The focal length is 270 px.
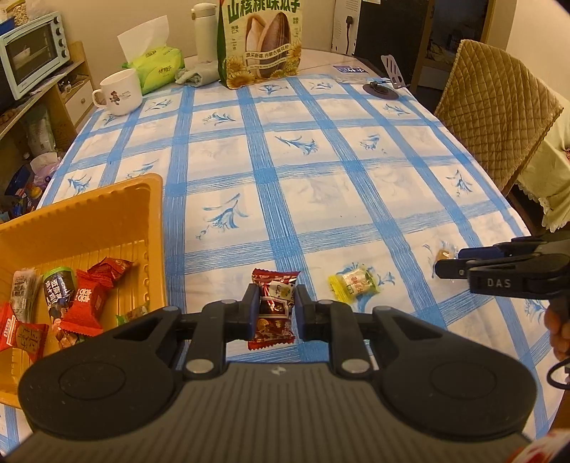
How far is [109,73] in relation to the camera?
0.957 meters

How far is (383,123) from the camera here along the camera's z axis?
427 millimetres

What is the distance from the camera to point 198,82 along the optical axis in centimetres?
50.4

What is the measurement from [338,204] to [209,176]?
16.5 centimetres

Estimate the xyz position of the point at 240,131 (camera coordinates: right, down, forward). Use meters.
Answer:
(-0.058, -0.146, 0.395)

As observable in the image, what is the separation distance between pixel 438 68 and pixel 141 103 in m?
3.274

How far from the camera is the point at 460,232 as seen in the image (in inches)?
11.00

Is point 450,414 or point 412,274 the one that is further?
point 412,274

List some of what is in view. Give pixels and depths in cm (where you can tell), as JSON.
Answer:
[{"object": "orange tray", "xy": [107, 199], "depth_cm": 22.2}, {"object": "toaster oven", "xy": [32, 53]}, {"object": "large sunflower seed bag", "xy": [260, 39], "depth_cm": 44.2}, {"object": "green tissue pack", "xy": [157, 68], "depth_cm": 49.4}, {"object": "white mug", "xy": [119, 93], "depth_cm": 41.1}, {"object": "yellow candy", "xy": [353, 287], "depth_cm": 22.6}]

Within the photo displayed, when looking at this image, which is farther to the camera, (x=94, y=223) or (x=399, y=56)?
(x=399, y=56)

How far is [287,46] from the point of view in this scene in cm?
48.5

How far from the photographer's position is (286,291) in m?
0.143

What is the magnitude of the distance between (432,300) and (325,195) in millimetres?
170

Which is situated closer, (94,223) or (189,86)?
(94,223)

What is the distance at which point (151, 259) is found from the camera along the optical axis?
0.178 metres

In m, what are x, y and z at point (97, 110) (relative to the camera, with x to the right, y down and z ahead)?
(-0.443, -0.282, 0.497)

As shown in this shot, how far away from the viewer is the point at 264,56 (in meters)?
0.477

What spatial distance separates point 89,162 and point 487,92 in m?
1.072
